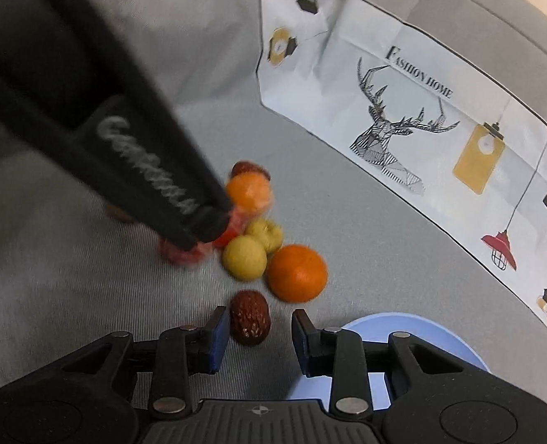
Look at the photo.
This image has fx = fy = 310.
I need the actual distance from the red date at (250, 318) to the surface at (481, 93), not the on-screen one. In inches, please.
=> 20.1
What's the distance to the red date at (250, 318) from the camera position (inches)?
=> 6.4
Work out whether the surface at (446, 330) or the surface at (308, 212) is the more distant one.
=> surface at (308, 212)
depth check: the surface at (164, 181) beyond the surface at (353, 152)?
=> no
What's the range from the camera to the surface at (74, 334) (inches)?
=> 5.1
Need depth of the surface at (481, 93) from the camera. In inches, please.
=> 15.8
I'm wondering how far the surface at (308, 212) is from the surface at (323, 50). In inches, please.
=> 14.1
